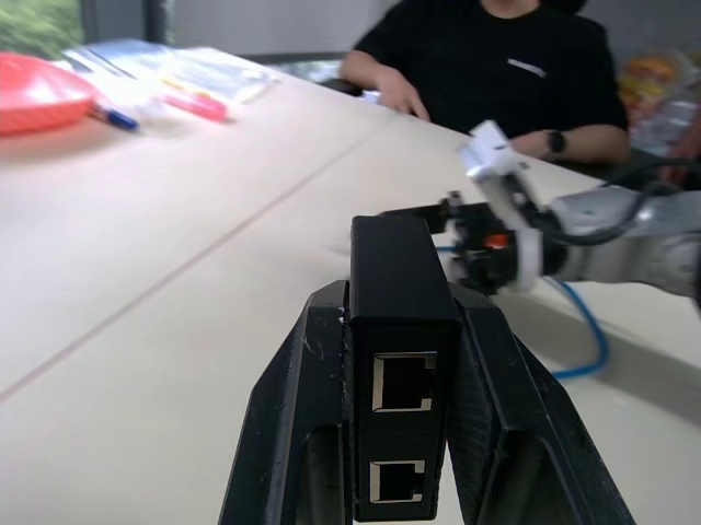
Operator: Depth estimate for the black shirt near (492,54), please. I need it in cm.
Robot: Approx. 93.4 centimetres.
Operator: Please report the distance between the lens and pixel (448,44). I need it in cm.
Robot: Approx. 96.8 centimetres.
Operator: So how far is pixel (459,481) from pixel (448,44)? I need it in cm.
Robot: Approx. 106.4 centimetres.
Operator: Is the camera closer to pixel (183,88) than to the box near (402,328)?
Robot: No.
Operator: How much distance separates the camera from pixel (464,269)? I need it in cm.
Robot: Approx. 29.3 centimetres.
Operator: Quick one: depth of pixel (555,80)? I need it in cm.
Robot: Approx. 91.2 centimetres.
